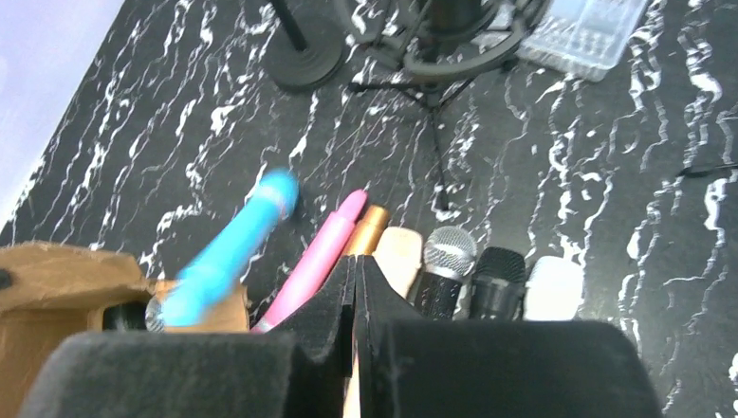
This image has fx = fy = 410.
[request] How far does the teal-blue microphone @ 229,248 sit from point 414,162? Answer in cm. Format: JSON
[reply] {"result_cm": 22.5}
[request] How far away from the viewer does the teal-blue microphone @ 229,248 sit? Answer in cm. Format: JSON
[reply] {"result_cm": 34.0}
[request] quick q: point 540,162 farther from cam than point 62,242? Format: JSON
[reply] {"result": false}
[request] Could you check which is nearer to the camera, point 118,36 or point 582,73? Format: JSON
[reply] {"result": "point 582,73"}
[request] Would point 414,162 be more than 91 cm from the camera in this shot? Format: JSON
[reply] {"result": false}
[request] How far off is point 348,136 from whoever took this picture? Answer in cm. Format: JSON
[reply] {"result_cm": 48.9}
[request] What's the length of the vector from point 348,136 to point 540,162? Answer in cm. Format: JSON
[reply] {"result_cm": 21.5}
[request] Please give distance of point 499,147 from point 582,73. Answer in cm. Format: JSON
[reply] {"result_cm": 11.9}
